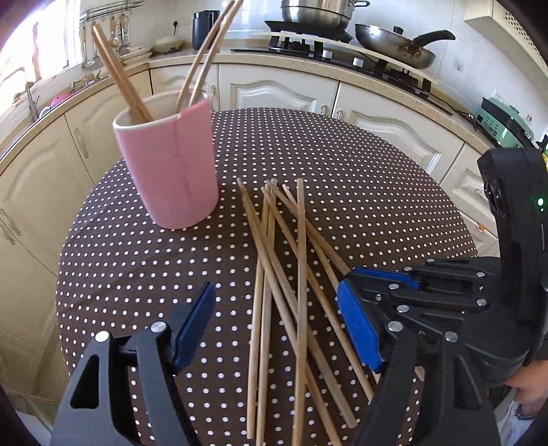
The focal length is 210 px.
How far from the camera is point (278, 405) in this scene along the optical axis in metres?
0.11

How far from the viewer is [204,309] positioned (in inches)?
3.73

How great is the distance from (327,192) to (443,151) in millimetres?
503

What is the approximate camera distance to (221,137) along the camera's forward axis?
28.7cm

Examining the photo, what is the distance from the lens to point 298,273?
17.0 centimetres

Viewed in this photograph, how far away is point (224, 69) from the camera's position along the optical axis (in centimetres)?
53.1

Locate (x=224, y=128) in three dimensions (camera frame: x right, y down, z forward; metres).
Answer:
(-0.082, -0.163, 0.306)

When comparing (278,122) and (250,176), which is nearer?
(250,176)

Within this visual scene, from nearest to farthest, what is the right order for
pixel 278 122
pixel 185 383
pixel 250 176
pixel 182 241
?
pixel 185 383 → pixel 182 241 → pixel 250 176 → pixel 278 122

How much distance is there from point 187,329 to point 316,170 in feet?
0.77

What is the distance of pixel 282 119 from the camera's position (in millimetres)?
343

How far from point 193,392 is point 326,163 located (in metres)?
0.29

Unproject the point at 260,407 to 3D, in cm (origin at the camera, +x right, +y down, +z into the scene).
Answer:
(-1.0, 11.7, 10.3)

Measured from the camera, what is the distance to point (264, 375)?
0.12 m

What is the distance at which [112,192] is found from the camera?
20.6 cm

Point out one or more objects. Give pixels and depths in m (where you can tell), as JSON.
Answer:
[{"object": "round dotted table", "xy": [376, 191], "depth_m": 0.246}, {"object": "pink holder", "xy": [171, 164], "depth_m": 0.133}, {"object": "pan", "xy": [397, 45]}, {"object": "counter", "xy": [308, 65], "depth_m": 0.437}, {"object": "kettle", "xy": [203, 27]}]

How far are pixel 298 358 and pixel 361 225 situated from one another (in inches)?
5.73

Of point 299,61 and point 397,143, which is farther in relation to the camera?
point 397,143
